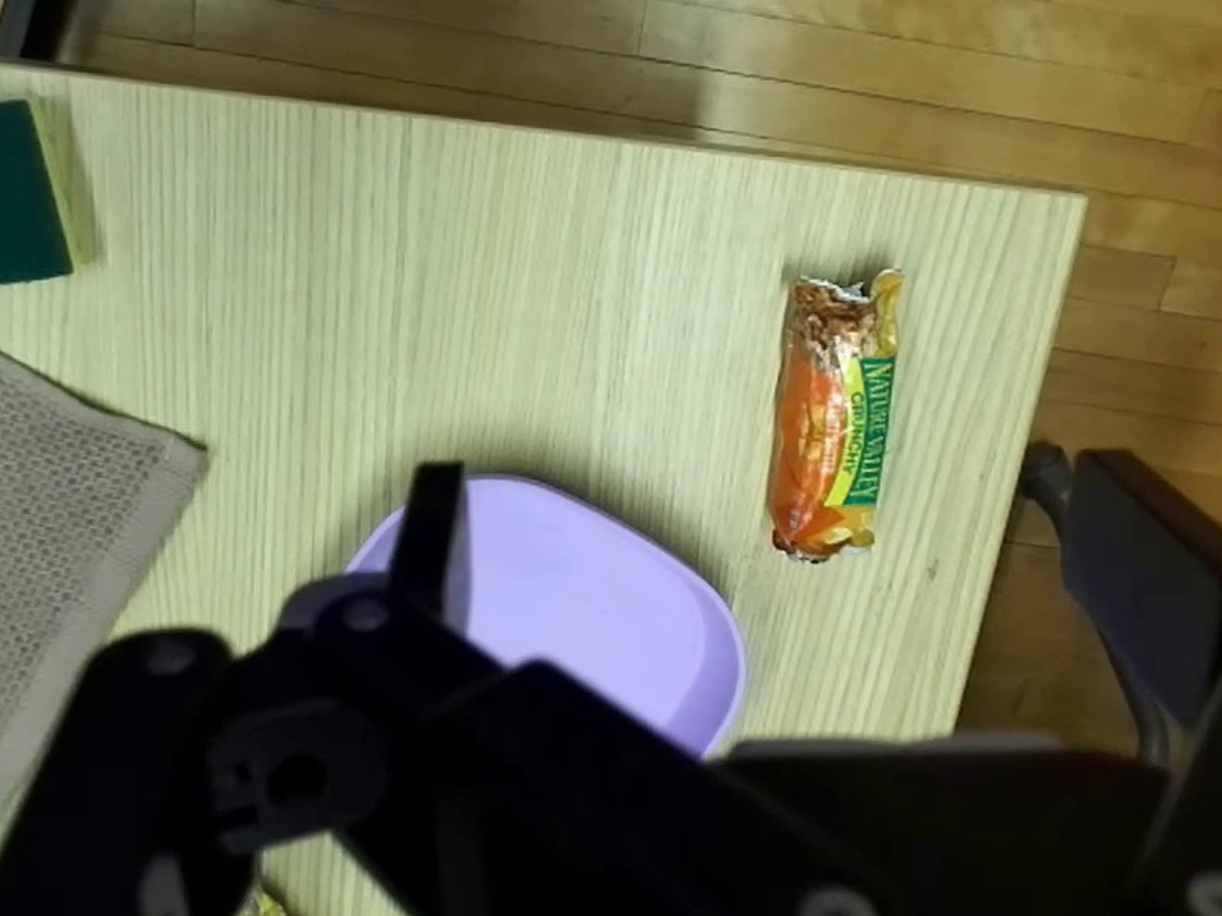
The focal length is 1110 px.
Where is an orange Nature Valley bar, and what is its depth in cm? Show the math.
Position in the image: (831, 425)
Edges: (817, 561), (846, 283)
Span in pixels = sqrt((846 - 817)^2 + (561 - 283)^2) = 280 px
Real span ≈ 12.2 cm
Depth = focal length * real span / span in pixels = 1110 * 12.2 / 280 = 48.4 cm
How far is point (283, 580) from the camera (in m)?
0.506
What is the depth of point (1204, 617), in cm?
12.2
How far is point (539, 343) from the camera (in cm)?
47.3
